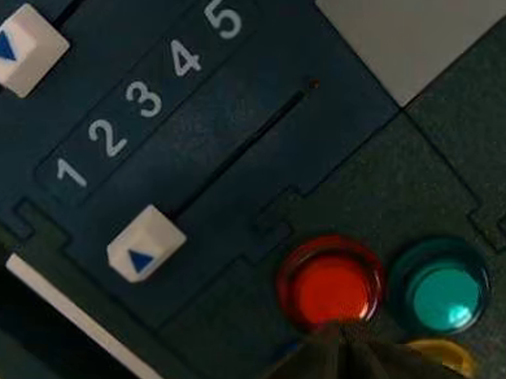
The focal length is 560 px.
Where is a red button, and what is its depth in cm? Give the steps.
Pixel: (330, 284)
Edge pixels: (276, 291), (381, 269)
Size in pixels = √((381 − 276)² + (291 − 269)²) = 107 px
True size ≈ 3.2 cm
Distance = focal length × true size / size in pixels = 560 × 3.2 / 107 = 16.7 cm
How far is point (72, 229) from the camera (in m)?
0.161
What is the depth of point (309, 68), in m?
0.151
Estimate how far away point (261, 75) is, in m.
0.151
